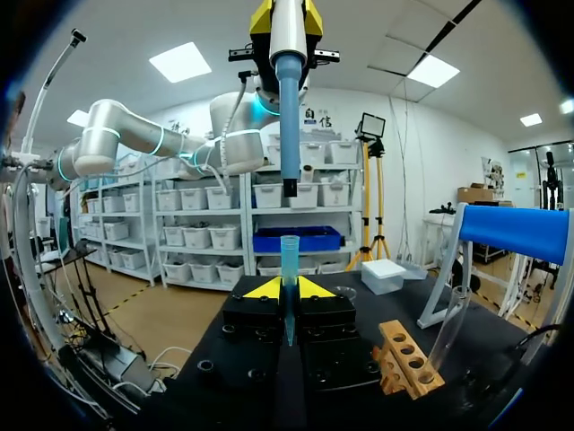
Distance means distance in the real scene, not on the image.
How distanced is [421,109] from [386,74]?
3.512 feet

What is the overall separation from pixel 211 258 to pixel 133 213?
121.7 cm

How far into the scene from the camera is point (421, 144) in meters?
2.29

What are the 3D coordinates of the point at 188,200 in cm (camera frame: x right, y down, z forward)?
(-111.8, -10.0, 186.5)

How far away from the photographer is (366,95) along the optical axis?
2.26 metres

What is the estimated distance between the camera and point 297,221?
2348 mm

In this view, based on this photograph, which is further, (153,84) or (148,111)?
(148,111)

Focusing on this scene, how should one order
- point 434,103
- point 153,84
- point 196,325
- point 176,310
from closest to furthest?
point 196,325, point 176,310, point 153,84, point 434,103

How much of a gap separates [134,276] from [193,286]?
99.6 cm

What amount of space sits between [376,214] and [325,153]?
1063 millimetres

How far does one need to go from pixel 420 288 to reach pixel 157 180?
9.631 ft

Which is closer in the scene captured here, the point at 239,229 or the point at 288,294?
the point at 288,294

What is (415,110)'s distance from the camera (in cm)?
226.5

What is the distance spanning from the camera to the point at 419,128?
2.28m

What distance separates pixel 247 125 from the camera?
1.168 feet

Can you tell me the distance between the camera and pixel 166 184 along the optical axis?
2.20 m

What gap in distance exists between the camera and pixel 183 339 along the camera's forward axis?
1.04 meters

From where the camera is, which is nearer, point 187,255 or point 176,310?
point 176,310

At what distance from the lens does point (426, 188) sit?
2.31 m

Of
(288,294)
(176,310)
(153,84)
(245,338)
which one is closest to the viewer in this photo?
(245,338)

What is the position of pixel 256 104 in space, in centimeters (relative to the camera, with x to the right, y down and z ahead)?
(-7.0, -21.7, 34.5)

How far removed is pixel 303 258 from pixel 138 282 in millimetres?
2322

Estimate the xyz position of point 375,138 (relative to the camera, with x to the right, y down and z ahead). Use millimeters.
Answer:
(831, -697, 1638)
